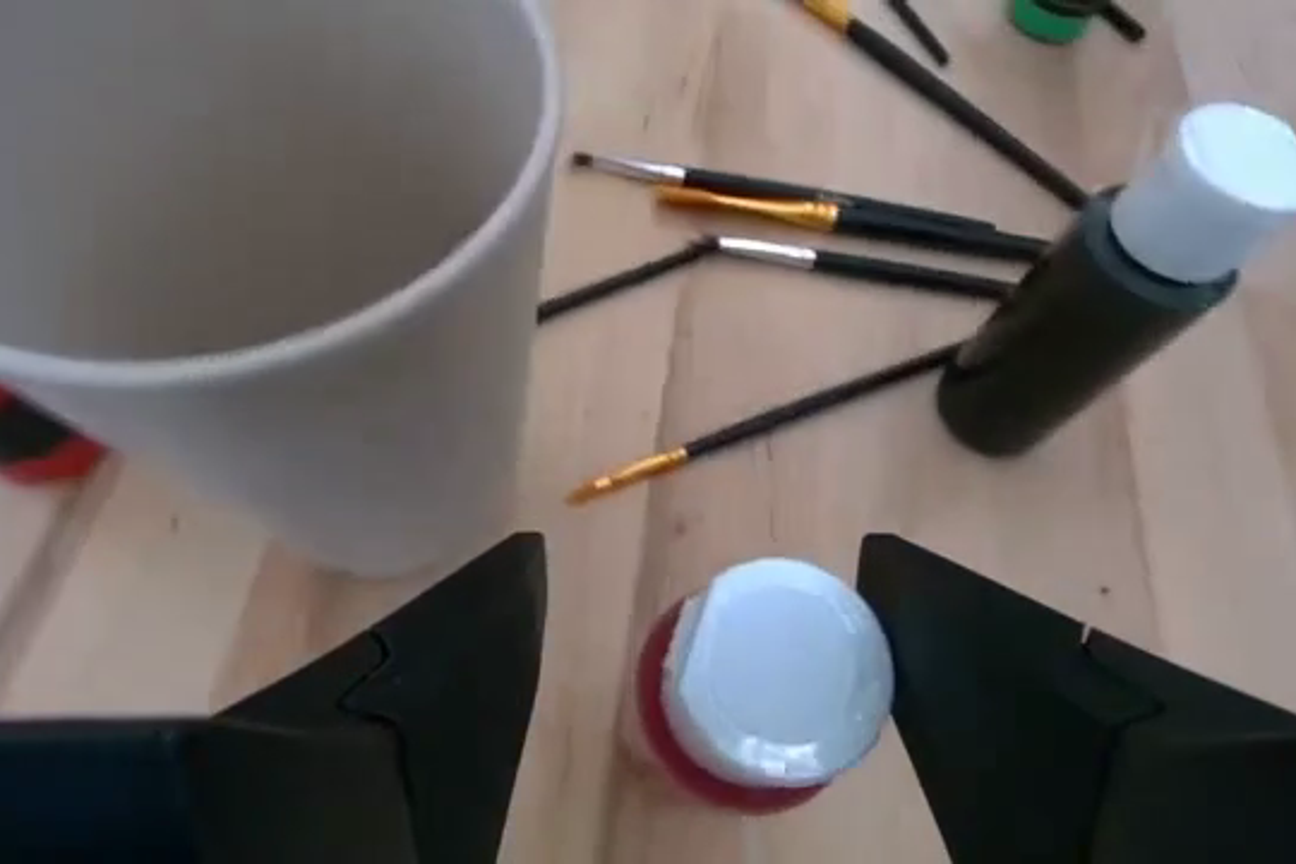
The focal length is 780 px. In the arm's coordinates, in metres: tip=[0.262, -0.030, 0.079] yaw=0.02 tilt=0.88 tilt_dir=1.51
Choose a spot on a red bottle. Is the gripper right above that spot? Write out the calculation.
Red bottle: at (764, 685)
Going straight down, the gripper lands at: (709, 574)
Error right in the image ≈ 0.005 m
Error up in the image ≈ -0.017 m
Image right, in the arm's axes = (cos(yaw), sin(yaw)) = (cos(0.02), sin(0.02)) = (1.000, 0.020)
Image up, in the arm's axes = (-sin(yaw), cos(yaw)) = (-0.020, 1.000)
Move = error right × image right + error up × image up = 0.005 × (1.000, 0.020) + (-0.017) × (-0.020, 1.000) = (0.005, -0.017) m
Target = tip + move = (0.262, -0.030) + (0.005, -0.017) = (0.267, -0.047) m
Distance to move = √(0.005² + (-0.017)²) = 0.018 m
Lined up (within 0.02 m)? 0.018 < 0.02, so yes
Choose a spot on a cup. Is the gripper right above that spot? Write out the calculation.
Cup: at (200, 267)
Going straight down, the gripper lands at: (709, 574)
Error right in the image ≈ -0.093 m
Error up in the image ≈ 0.065 m
Image right, in the arm's axes = (cos(yaw), sin(yaw)) = (cos(0.02), sin(0.02)) = (1.000, 0.020)
Image up, in the arm's axes = (-sin(yaw), cos(yaw)) = (-0.020, 1.000)
Move = error right × image right + error up × image up = -0.093 × (1.000, 0.020) + 0.065 × (-0.020, 1.000) = (-0.094, 0.063) m
Target = tip + move = (0.262, -0.030) + (-0.094, 0.063) = (0.168, 0.033) m
Distance to move = √((-0.094)² + 0.063²) = 0.113 m
Lined up (within 0.02 m)? 0.113 ≥ 0.02, so no
